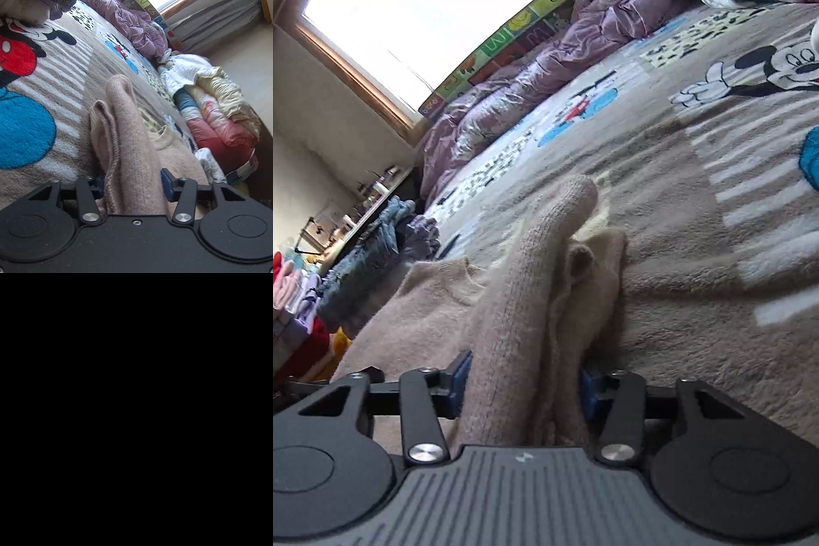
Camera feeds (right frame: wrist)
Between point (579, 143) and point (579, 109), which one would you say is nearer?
point (579, 143)

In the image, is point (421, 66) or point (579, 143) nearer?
point (579, 143)

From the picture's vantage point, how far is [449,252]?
0.481m

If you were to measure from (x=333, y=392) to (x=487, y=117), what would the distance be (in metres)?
1.445

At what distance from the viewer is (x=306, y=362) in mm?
500

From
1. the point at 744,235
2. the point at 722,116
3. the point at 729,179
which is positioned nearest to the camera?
the point at 744,235

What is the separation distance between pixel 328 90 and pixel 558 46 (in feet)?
5.226

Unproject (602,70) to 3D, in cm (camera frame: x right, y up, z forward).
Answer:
(17.8, 60.0, 82.8)

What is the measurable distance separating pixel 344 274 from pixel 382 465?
53.1cm

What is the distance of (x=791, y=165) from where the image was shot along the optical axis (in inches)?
5.50

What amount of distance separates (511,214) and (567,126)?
0.265m

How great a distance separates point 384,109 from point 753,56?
2.071 m

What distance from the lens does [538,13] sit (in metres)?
1.226

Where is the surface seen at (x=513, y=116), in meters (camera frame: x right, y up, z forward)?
(-0.125, 0.654, 1.252)

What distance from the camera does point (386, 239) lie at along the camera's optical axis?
0.473m

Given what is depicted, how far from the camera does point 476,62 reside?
4.745 ft

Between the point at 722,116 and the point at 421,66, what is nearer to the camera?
the point at 722,116

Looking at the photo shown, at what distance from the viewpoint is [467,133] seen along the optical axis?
4.558 feet

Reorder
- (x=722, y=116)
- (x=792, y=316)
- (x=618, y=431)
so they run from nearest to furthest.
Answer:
(x=618, y=431) < (x=792, y=316) < (x=722, y=116)

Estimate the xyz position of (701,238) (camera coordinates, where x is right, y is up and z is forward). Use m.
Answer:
(0.083, 0.019, 0.160)

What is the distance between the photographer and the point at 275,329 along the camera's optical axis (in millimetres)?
439

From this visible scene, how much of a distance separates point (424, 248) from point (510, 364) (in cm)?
49.1

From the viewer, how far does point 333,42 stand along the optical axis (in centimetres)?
140.4
